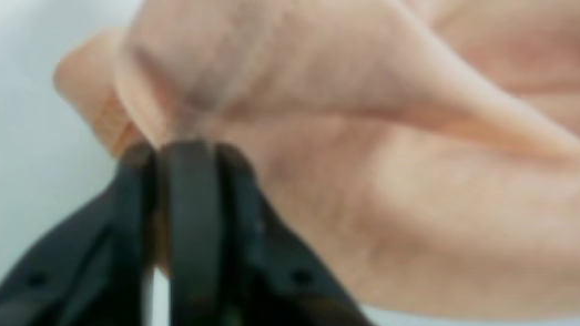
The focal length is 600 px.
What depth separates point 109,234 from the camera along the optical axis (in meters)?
0.090

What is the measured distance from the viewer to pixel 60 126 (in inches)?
6.52

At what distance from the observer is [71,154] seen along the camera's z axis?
0.545ft

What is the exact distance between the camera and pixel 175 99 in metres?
0.134

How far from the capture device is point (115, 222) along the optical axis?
0.090m

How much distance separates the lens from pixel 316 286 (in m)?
0.085

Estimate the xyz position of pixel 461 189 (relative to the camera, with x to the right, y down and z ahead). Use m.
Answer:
(0.037, 0.006, 0.141)

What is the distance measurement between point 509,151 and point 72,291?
0.338ft

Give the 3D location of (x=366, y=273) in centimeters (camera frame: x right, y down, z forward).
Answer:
(1.7, 2.6, 14.4)

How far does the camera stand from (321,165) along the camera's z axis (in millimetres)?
142

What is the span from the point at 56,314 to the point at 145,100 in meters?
0.067

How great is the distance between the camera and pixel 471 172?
0.142m

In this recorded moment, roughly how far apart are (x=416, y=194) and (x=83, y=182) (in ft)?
0.296

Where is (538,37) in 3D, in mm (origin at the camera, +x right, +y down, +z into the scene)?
(53, -27, 147)

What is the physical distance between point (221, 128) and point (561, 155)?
0.074 meters

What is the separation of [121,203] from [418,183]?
0.235 feet

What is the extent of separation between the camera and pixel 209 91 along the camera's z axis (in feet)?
0.440
